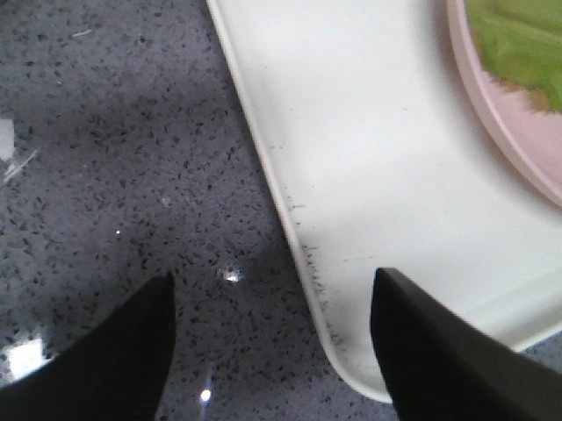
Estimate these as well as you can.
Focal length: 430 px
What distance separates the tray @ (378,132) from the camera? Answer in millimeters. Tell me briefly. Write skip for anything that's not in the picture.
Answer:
It's roughly 181 millimeters from the lens.
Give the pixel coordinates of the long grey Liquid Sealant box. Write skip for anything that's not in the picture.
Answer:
skip
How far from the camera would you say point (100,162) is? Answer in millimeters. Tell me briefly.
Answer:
About 157 millimeters.
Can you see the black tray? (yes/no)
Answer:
no
